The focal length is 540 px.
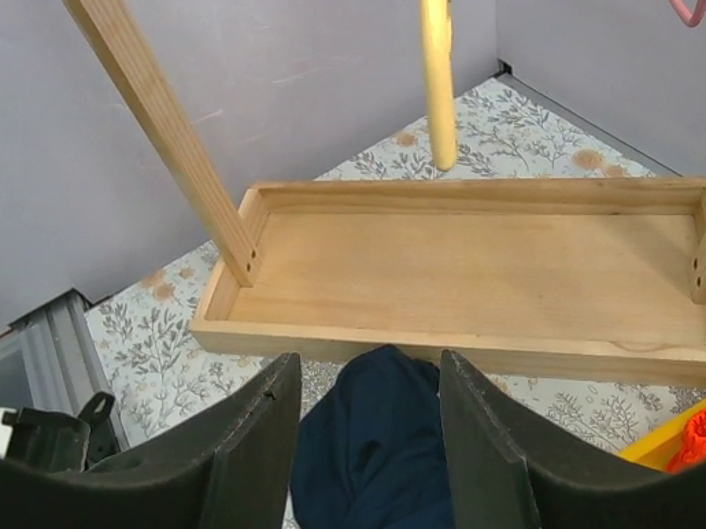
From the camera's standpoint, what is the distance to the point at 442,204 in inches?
26.94

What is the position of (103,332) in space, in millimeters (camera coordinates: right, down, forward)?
(-322, 88, 701)

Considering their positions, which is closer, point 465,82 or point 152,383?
point 152,383

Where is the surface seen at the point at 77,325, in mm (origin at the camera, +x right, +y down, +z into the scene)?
(-363, 81, 718)

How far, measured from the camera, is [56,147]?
2.067 feet

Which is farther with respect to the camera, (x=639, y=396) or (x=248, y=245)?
(x=248, y=245)

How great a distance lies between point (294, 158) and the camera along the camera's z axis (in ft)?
2.65

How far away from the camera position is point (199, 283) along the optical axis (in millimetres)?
718

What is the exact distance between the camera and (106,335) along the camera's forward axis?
697 mm

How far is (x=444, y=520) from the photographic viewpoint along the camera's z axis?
0.43m

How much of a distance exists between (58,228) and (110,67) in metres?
0.31

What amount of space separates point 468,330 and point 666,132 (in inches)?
14.70

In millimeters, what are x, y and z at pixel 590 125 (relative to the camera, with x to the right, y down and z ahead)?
(341, -200, 769)

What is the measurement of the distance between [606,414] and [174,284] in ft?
1.79

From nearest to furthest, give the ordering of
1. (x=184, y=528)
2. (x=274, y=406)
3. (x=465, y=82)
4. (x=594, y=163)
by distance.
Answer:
(x=184, y=528) < (x=274, y=406) < (x=594, y=163) < (x=465, y=82)

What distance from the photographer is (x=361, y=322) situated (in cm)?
61.7

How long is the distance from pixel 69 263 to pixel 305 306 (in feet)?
1.08

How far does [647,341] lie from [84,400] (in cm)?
63.1

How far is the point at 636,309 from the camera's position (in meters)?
0.55

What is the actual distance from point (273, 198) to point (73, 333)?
1.038ft

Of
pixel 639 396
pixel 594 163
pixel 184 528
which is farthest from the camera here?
pixel 594 163

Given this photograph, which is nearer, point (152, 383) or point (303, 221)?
point (152, 383)

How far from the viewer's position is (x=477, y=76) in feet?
2.95
